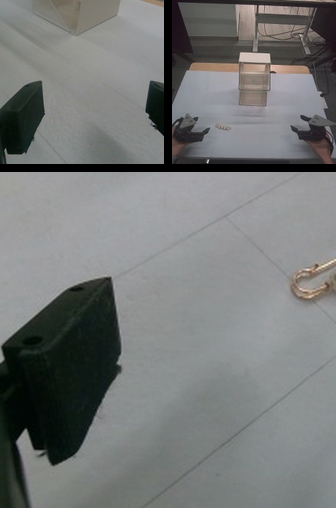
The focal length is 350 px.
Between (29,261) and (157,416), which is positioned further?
(29,261)

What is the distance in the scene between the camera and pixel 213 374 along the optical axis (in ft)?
0.454

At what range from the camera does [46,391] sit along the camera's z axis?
76mm

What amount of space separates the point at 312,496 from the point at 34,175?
0.217 metres

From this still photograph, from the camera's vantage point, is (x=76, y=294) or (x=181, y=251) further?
(x=181, y=251)

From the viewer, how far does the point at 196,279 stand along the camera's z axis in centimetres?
15.7

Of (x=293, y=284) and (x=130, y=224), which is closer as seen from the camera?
(x=293, y=284)

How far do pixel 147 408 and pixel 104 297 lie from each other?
0.181 feet

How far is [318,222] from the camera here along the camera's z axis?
0.521ft

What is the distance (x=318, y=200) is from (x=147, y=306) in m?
0.101

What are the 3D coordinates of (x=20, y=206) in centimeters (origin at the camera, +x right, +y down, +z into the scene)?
(-7.9, -7.3, 20.2)

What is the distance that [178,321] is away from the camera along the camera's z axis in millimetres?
151

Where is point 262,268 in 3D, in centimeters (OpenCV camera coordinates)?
(4.3, -3.2, 15.2)

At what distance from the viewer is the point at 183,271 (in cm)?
16.1

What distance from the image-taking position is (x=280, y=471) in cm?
12.2

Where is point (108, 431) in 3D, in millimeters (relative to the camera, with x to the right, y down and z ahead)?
(-22, 35, 139)

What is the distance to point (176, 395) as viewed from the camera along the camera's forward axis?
13.8 cm

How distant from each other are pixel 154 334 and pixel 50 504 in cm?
7.3

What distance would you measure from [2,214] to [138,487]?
16.0 centimetres

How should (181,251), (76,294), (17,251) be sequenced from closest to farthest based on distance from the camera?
(76,294) → (181,251) → (17,251)

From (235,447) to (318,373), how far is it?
0.044 metres

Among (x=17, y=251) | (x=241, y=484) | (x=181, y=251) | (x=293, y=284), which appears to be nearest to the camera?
(x=241, y=484)

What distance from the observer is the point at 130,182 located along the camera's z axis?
0.196m
